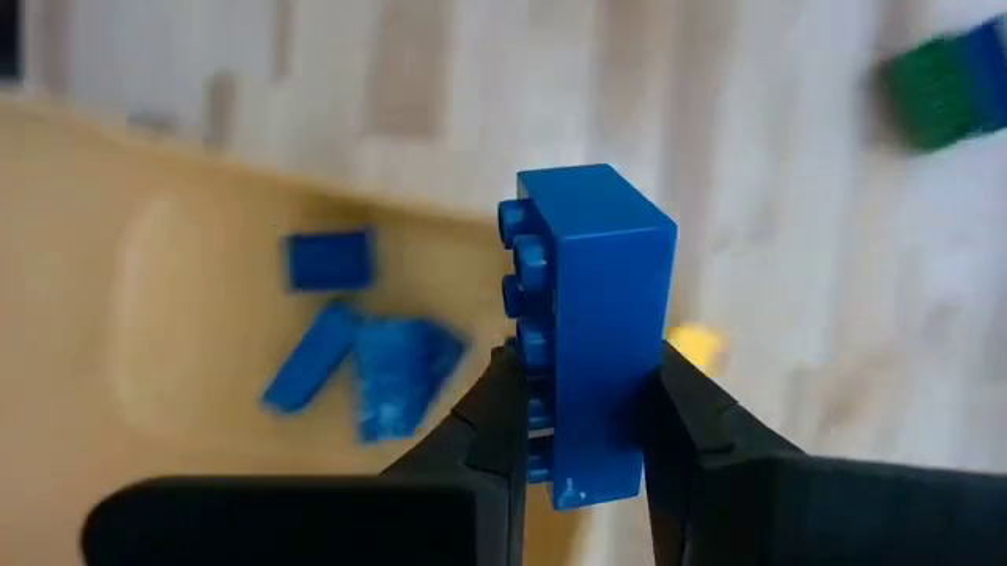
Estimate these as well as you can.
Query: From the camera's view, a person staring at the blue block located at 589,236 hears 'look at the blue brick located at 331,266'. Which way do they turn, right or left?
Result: Left
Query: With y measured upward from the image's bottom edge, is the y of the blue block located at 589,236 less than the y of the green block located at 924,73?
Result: Yes
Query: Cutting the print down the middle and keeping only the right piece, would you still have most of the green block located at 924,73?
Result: Yes
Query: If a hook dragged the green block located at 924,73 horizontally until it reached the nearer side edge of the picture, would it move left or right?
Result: Right
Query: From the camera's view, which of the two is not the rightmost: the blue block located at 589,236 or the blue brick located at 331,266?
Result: The blue brick
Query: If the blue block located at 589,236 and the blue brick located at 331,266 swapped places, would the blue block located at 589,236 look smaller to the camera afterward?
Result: Yes
